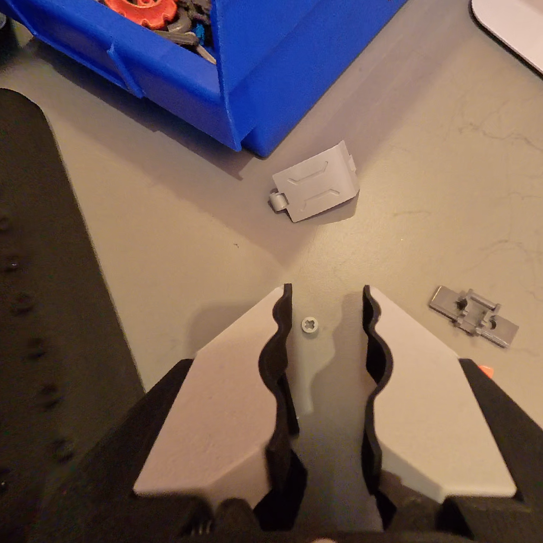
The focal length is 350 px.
1. For the log: distance between the small dark grey connector located at <474, 315> and the grey ribbed panel located at <315, 188>? Use a full sentence.
The grey ribbed panel located at <315, 188> lies at a distance from the small dark grey connector located at <474, 315> of about 94 millimeters.
2. The surface at <495, 225> and the blue bin located at <294, 42>: distance? Use a full sentence.
The 3D distance between the surface at <495, 225> and the blue bin located at <294, 42> comes to 122 millimeters.
3. Tell me the distance from the viewpoint to the surface at <174, 314>. Use a full sentence.
The surface at <174, 314> has a depth from the camera of 173 millimeters.
